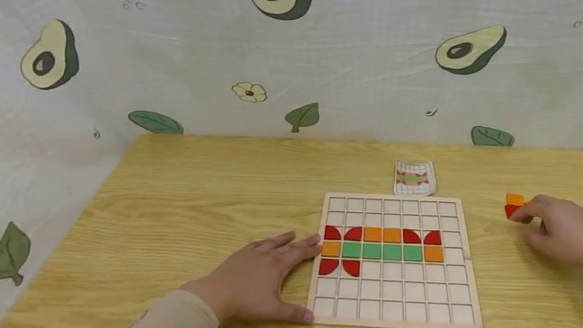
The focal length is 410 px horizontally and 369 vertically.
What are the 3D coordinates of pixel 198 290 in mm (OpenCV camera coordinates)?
(-100, 154, 507)

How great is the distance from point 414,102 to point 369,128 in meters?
0.113

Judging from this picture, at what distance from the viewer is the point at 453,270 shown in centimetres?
57.4

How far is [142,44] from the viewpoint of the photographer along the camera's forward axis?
2.110ft

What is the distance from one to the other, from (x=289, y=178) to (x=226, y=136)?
0.179 metres

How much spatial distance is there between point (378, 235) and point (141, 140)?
1.700ft

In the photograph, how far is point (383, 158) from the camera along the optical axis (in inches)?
29.22

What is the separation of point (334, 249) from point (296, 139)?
0.268 meters

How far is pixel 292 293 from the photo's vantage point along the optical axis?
0.585m

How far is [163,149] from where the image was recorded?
838 millimetres

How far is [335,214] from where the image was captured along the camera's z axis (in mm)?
669

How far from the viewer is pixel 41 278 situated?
66.4cm

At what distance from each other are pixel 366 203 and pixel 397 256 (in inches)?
4.30

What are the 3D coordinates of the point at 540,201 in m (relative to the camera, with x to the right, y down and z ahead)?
(0.347, 0.061, 0.540)

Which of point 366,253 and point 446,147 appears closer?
point 366,253

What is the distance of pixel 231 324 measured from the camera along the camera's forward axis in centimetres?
57.7

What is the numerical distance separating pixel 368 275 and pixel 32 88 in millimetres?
534

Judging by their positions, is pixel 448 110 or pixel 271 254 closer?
pixel 271 254

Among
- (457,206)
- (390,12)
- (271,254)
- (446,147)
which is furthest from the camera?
(446,147)

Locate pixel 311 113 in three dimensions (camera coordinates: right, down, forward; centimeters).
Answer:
(3.4, -9.9, 72.1)

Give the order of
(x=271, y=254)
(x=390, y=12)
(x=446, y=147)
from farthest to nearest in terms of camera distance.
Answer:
(x=446, y=147), (x=271, y=254), (x=390, y=12)

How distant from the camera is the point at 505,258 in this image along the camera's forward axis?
577 millimetres
